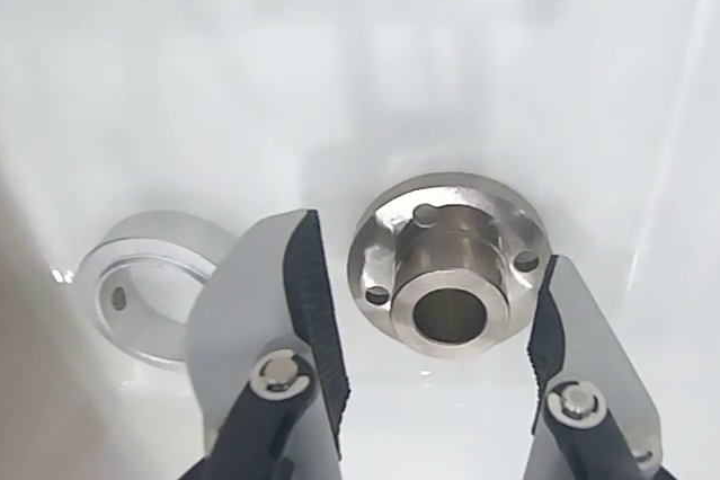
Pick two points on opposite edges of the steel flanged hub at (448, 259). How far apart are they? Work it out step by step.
Real size ≈ 4.6 cm
Opposite edges: (420, 353), (473, 176)
Size in pixels = √((473 - 420)² + (353 - 176)²) = 185 px
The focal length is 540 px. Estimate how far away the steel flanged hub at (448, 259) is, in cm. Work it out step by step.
Distance = focal length × real size / size in pixels = 540 × 4.6 / 185 = 13.4 cm
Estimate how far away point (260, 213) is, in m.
0.143
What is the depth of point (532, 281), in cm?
13.6
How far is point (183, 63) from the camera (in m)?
0.120
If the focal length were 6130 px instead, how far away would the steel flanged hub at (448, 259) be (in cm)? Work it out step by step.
Distance = focal length × real size / size in pixels = 6130 × 4.6 / 185 = 152.4 cm
